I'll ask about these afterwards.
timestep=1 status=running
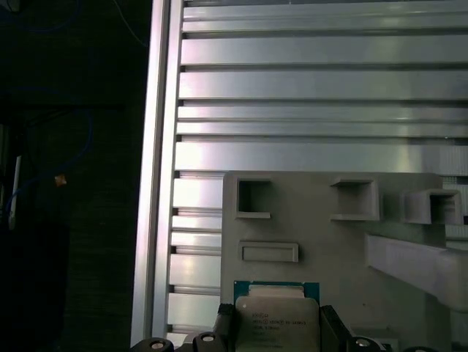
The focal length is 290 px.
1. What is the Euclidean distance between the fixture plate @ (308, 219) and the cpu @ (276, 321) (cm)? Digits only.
17.5
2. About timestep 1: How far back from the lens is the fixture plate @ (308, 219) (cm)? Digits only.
28.8
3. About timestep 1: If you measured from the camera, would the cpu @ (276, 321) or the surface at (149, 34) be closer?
cpu @ (276, 321)
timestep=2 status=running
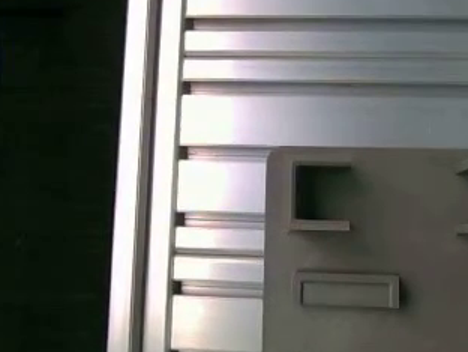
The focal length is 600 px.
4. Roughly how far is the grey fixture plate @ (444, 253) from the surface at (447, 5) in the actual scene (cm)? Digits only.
14.5
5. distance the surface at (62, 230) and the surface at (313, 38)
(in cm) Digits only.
99.4
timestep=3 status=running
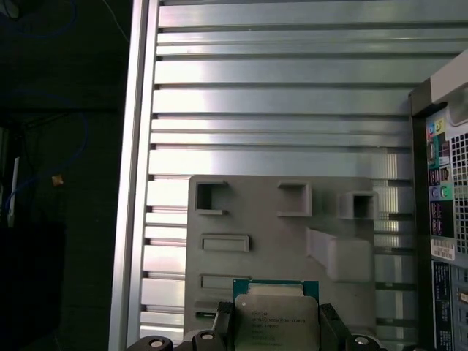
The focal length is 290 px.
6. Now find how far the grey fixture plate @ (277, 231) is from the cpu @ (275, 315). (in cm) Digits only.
20.9
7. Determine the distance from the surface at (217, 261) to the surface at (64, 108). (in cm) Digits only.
126.1
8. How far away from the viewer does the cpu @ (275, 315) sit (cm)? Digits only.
13.1
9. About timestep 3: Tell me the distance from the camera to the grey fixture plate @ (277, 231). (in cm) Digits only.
33.8
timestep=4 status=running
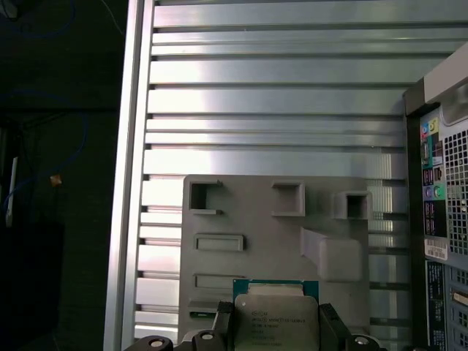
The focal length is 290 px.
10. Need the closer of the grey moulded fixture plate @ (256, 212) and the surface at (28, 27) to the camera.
grey moulded fixture plate @ (256, 212)
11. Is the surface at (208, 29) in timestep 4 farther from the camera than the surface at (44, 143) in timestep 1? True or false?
false
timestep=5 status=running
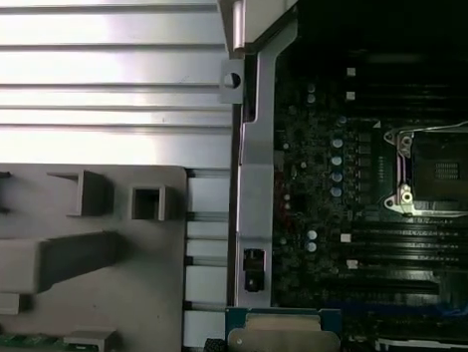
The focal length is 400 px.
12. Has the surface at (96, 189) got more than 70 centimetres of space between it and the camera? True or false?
false
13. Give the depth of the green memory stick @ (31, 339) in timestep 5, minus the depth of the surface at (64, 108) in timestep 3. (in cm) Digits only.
-93.9
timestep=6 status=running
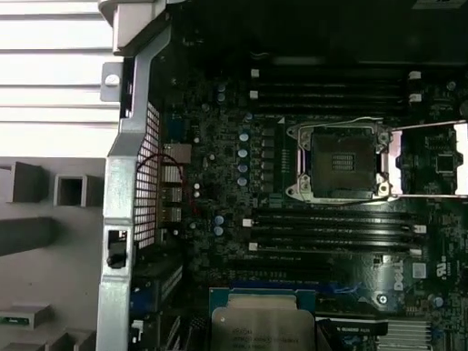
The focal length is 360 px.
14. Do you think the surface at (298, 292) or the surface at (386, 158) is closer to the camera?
surface at (298, 292)
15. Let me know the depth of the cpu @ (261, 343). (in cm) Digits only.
14.0
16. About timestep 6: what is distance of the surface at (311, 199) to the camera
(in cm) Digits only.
33.1
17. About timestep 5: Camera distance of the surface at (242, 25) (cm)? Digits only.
20.1
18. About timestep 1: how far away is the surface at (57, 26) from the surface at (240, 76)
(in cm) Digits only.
136.6
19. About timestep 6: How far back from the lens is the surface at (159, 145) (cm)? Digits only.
30.4
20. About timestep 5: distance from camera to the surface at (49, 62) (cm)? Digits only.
38.0
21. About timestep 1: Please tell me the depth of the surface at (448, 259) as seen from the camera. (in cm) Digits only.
14.9
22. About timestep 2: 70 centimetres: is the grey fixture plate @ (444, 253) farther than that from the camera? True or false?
false
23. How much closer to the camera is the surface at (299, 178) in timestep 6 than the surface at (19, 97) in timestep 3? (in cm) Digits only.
96.7
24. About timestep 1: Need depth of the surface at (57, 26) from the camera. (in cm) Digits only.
127.2
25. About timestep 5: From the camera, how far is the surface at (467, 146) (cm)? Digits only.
32.5
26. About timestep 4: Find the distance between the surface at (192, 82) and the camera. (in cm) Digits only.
37.2
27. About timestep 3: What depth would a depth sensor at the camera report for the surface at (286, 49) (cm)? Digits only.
36.5
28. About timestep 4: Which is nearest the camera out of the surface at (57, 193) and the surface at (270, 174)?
surface at (270, 174)
